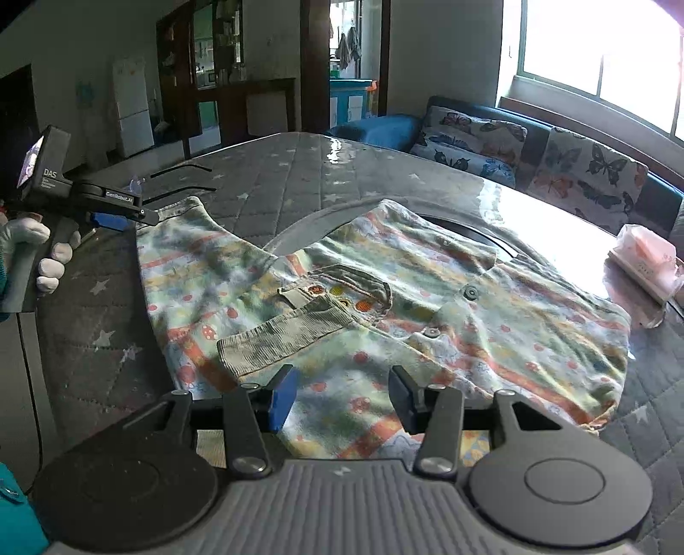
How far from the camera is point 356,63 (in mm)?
3342

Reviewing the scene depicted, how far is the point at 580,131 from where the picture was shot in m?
1.380

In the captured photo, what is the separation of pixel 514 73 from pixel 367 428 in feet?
8.832

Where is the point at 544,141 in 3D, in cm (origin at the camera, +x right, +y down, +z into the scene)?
(111.4, -85.4, 133.5)

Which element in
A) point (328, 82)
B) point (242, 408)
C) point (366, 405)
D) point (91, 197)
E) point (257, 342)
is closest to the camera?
point (242, 408)

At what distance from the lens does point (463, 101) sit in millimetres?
1587

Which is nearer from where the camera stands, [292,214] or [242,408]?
[242,408]

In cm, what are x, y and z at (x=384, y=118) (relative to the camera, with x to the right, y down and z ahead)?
(24.4, -101.6, 160.5)

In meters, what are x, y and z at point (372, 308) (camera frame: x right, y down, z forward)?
(0.025, 0.010, 0.261)

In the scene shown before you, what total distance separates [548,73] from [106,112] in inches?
197.34

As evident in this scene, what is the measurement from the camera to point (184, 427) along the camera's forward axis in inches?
2.69

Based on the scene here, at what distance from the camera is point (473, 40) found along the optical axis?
1.356 meters

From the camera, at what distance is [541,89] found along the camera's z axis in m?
1.632

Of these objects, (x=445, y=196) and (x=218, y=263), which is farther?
(x=445, y=196)

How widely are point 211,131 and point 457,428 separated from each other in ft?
14.999

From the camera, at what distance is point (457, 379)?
19.0 centimetres

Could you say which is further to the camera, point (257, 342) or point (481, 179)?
point (481, 179)

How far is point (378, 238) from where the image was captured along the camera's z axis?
0.350 metres

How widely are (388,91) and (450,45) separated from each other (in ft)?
1.914

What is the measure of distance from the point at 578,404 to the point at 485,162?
160.5 centimetres

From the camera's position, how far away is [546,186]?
1354mm

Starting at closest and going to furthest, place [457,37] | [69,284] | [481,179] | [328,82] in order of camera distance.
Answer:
[69,284] < [481,179] < [457,37] < [328,82]

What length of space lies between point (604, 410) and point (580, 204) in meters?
1.595
